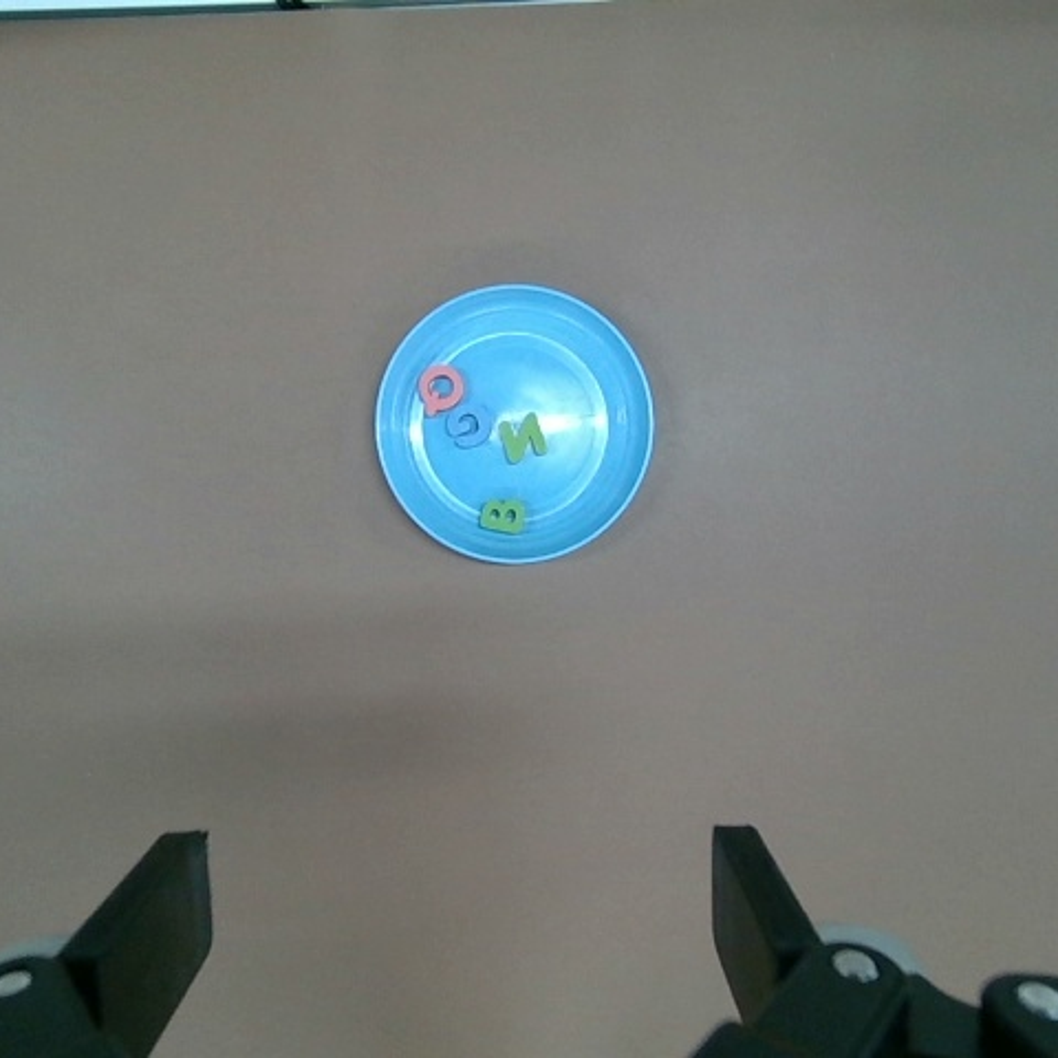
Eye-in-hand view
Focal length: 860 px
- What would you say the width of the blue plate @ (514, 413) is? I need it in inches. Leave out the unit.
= 7.7
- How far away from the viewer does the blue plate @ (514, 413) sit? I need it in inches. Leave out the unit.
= 24.6
